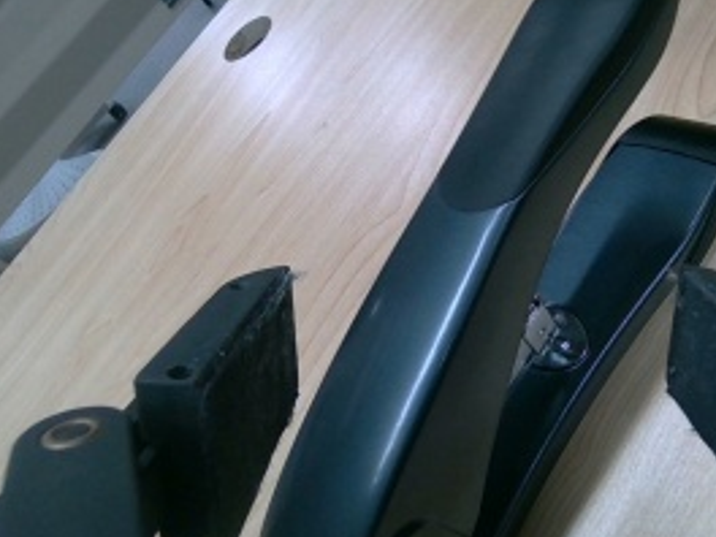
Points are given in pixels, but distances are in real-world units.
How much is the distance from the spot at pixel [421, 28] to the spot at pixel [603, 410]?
About 10.6 inches

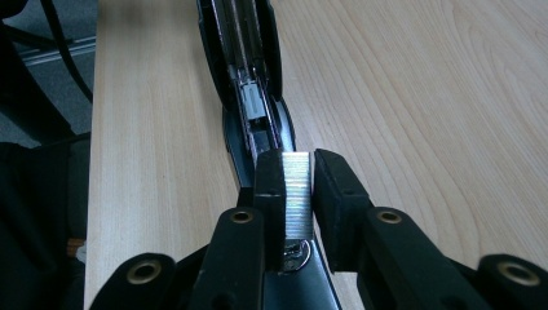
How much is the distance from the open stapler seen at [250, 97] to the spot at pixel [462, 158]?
About 6.4 inches

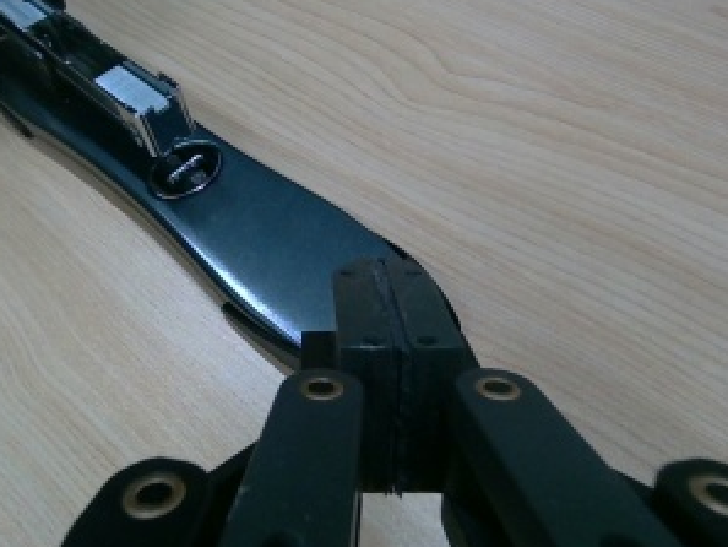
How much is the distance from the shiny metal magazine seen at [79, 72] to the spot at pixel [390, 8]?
About 6.0 inches

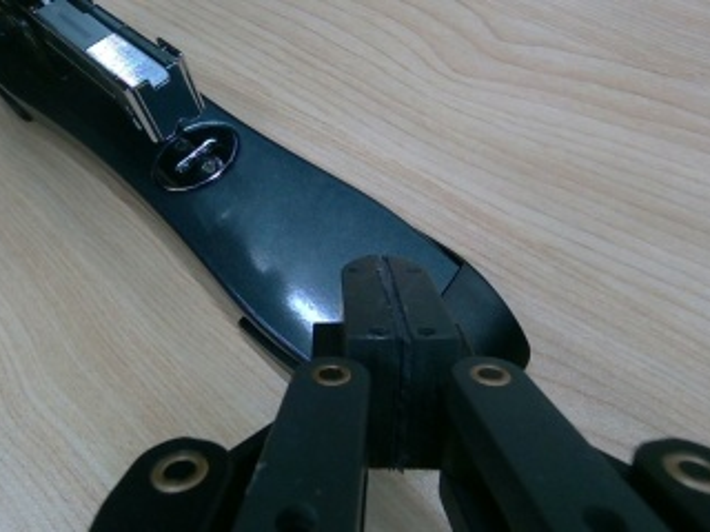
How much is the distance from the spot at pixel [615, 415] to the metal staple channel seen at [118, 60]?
About 6.2 inches

